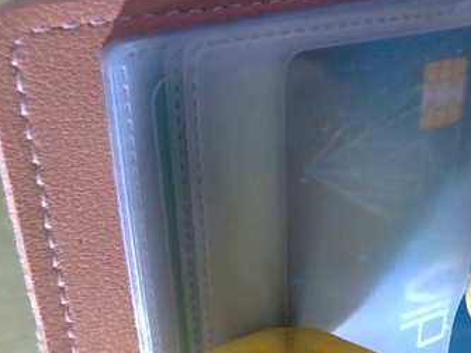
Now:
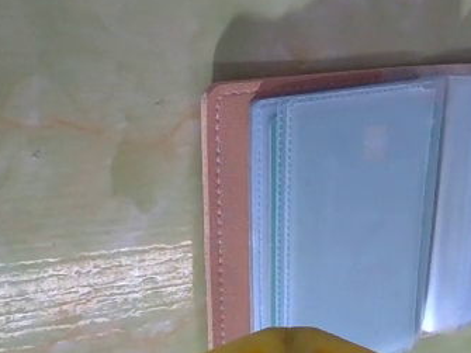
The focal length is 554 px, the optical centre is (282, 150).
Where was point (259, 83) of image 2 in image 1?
[120, 2]
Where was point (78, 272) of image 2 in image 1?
out of view
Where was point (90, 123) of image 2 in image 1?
out of view
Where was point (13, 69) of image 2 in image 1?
out of view
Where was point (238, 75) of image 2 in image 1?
out of view
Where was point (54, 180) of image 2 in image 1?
out of view
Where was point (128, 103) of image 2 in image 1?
out of view
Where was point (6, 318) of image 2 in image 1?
out of view
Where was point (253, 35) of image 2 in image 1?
out of view
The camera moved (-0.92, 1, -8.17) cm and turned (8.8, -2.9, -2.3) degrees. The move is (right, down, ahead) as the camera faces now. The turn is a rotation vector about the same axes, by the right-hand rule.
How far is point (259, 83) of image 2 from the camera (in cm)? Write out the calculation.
Same point in image 1: (120, 2)
Lens distortion: small
Without the rotation = (120, 2) rotated by (-8.8, 2.9, 2.3) degrees = (158, 86)
Shift in x = 158 - 259 = -101 px
Pixels from centre = 158 - 282 = -124 px
Depth = (focal length * move right - pixels from centre * move ahead) / shift = (554 * (-0.92) - (-124) * (-8.17)) / (-101) = (-509.68 - 1013.08) / (-101) = -1522.76 / (-101) = 15.1 cm
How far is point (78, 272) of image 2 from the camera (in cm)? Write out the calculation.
Same point in image 1: out of view, so can't triangulate
Depth by eye ≈ 14.0 cm
